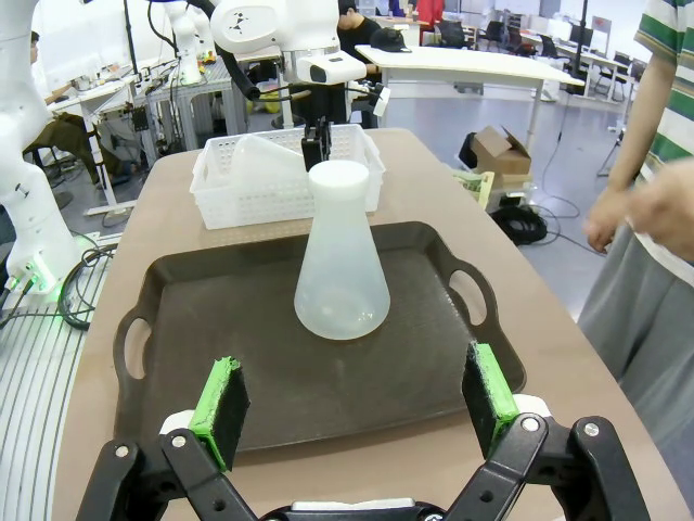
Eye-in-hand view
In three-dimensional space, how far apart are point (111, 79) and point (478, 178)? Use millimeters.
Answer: approximately 2319 millimeters
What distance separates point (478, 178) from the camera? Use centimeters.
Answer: approximately 194.3 centimeters
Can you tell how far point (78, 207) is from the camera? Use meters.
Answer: approximately 2.457 meters
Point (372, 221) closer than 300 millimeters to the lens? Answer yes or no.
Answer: no
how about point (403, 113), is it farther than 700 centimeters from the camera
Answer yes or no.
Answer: no
